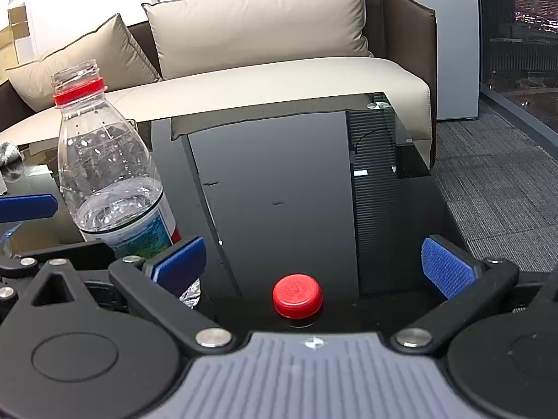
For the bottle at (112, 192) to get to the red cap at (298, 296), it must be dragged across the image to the right.
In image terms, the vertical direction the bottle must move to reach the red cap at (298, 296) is down.
